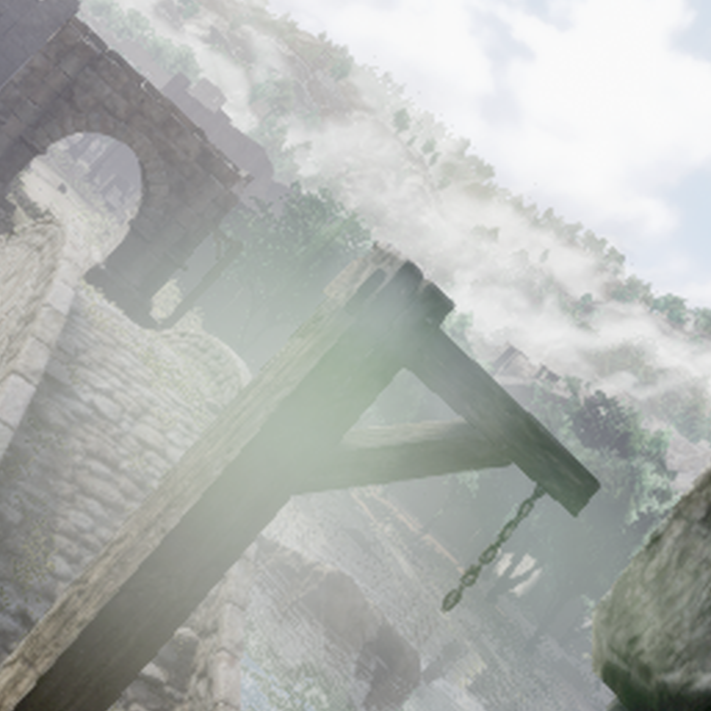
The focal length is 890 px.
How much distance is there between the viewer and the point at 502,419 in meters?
3.56

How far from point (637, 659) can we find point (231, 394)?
14786mm

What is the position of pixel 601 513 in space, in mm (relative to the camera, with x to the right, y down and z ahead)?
(12191, 7515, 43781)

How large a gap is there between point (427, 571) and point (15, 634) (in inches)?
1240

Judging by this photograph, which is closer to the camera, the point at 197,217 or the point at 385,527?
the point at 197,217

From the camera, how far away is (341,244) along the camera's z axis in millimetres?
39523

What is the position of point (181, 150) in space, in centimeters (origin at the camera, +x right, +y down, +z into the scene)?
(-560, -678, 2872)

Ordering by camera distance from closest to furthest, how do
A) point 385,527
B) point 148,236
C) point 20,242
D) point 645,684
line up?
point 645,684 < point 20,242 < point 148,236 < point 385,527

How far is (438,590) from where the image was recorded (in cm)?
3937

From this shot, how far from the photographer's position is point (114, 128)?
27.8 metres

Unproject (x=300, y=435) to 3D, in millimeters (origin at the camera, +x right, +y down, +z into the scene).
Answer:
(-183, 263, 3181)

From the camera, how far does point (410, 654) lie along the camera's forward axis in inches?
987

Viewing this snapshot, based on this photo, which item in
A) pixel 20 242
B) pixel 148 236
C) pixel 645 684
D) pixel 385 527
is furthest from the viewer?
pixel 385 527

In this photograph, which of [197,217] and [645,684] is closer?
[645,684]

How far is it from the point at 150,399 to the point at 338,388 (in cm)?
1148

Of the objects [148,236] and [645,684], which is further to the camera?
[148,236]

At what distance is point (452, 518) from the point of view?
60509 mm

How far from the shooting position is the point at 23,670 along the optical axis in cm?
325

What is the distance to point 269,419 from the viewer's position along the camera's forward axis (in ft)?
10.2

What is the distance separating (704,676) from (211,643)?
36.8ft

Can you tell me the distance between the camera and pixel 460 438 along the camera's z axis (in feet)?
11.6

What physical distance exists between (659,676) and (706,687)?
7 centimetres

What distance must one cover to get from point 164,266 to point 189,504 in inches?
1079
